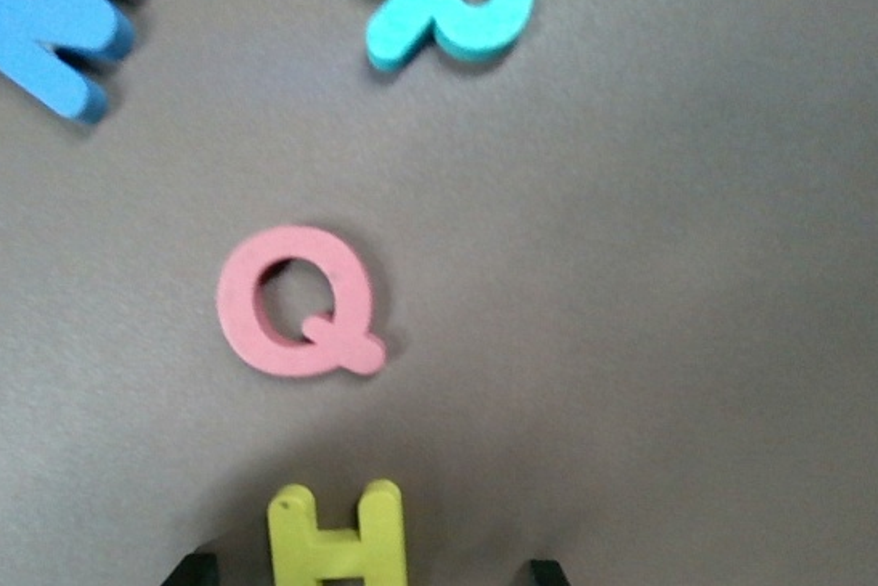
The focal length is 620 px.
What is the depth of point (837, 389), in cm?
13.9
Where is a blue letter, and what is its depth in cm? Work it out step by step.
Position in the image: (472, 32)
Edges: (371, 20), (527, 20)
Size in pixels = 527 - 371 = 156 px
Real size ≈ 3.1 cm
Distance = focal length × real size / size in pixels = 620 × 3.1 / 156 = 12.3 cm
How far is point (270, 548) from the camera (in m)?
0.146
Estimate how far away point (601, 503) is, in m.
0.144
